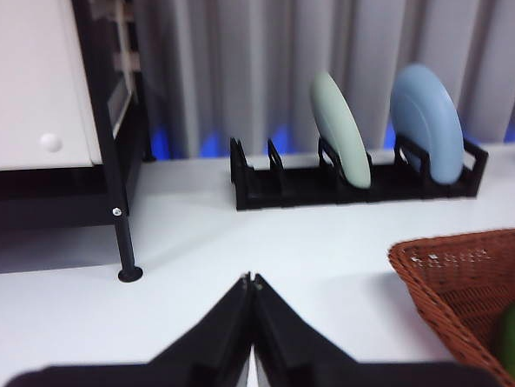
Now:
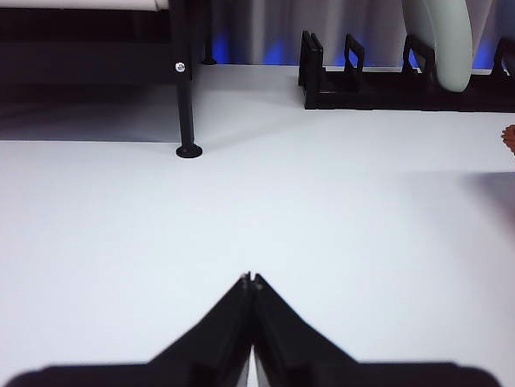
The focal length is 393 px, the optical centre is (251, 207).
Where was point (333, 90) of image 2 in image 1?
[259, 191]
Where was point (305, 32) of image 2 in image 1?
[232, 139]
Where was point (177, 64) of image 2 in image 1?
[114, 210]
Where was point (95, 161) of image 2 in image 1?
[40, 294]
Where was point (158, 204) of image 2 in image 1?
[101, 340]
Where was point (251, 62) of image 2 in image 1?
[189, 154]
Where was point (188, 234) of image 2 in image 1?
hidden
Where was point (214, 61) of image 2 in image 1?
[154, 158]
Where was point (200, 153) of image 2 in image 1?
[141, 275]
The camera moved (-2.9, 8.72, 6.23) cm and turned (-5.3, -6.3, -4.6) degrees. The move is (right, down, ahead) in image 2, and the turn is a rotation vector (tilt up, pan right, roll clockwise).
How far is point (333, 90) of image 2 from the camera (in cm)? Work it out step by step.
Same point in image 1: (259, 191)
Lens distortion: small
Corrected for the turn = (259, 191) rotated by (5.3, 6.3, 4.6) degrees = (305, 157)
Shift in y = 157 - 90 = 67 px
Pixels from centre = 157 - 207 = -50 px
Depth = (focal length × move down - pixels from centre × move ahead) / shift = (393 × 8.72 - (-50) × 6.23) / 67 = (3426.96 - (-311.5)) / 67 = 3738.46 / 67 = 55.8 cm
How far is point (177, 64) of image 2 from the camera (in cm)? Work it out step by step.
Same point in image 1: (114, 210)
Lens distortion: small
Corrected for the turn = (114, 210) rotated by (5.3, 6.3, 4.6) degrees = (162, 165)
Shift in y = 165 - 64 = 101 px
Pixels from centre = 165 - 207 = -42 px
Depth = (focal length × move down - pixels from centre × move ahead) / shift = (393 × 8.72 - (-42) × 6.23) / 101 = (3426.96 - (-261.66)) / 101 = 3688.62 / 101 = 36.5 cm
